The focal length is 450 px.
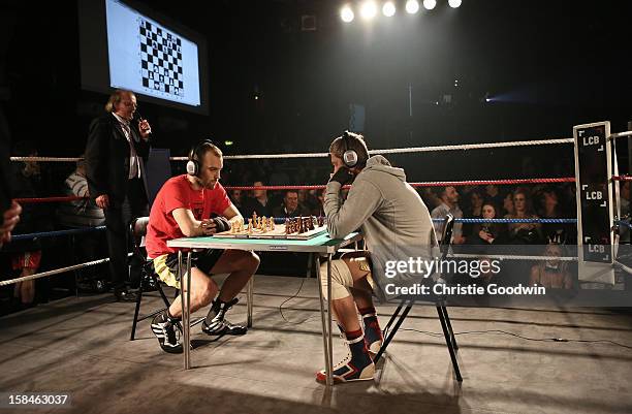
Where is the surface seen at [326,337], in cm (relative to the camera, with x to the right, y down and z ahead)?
(5, 55, 187)

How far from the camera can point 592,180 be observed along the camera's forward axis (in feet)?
9.42

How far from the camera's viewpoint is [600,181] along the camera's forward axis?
9.27 feet

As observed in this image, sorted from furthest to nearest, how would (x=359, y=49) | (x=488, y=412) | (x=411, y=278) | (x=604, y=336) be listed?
(x=359, y=49) → (x=604, y=336) → (x=411, y=278) → (x=488, y=412)

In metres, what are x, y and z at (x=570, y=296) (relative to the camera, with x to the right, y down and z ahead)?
(1.69, 0.60, 2.96)

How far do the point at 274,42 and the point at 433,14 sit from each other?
2.51m

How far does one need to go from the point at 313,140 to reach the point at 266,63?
1.68 m

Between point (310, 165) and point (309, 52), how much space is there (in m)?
1.89

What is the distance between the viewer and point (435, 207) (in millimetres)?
4219

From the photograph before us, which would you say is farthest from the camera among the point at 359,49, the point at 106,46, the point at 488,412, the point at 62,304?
the point at 359,49

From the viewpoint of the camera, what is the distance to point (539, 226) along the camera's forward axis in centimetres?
366

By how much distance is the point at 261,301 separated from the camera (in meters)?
3.10

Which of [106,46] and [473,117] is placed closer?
[106,46]

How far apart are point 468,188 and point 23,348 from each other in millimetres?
3917

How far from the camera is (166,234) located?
219 cm

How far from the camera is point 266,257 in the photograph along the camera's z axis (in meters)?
4.25

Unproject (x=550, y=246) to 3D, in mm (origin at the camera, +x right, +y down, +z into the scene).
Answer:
(1809, 302, 3436)

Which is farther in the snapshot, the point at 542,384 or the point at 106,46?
the point at 106,46

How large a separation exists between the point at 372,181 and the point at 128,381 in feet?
4.29

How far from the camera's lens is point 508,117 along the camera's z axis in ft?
27.6

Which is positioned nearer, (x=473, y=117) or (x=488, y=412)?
(x=488, y=412)

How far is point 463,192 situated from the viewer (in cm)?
462

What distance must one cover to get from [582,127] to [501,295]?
124 cm
